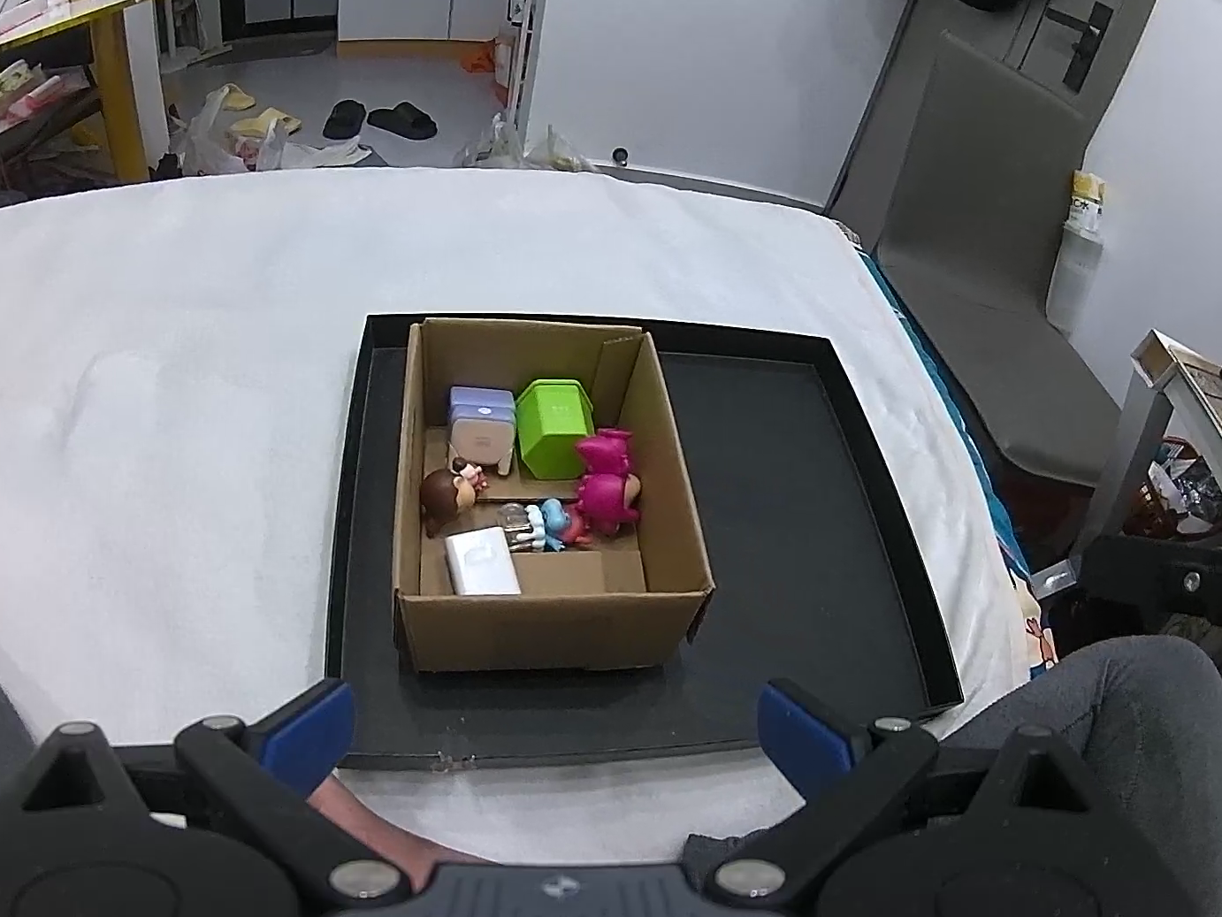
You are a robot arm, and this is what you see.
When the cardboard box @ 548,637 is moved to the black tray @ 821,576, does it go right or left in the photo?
right
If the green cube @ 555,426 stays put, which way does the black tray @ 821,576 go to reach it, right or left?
left
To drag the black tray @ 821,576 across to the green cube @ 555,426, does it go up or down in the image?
up
